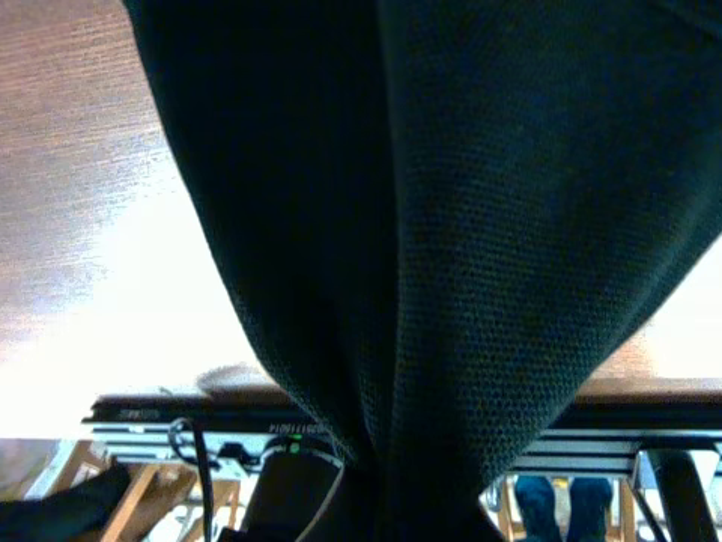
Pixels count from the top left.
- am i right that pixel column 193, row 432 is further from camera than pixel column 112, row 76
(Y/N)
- Y
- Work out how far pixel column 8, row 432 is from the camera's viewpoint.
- About 52.7 cm
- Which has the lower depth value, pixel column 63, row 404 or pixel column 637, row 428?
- Pixel column 637, row 428
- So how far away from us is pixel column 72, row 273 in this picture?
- About 32.8 cm
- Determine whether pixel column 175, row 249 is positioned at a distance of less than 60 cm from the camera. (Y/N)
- Y
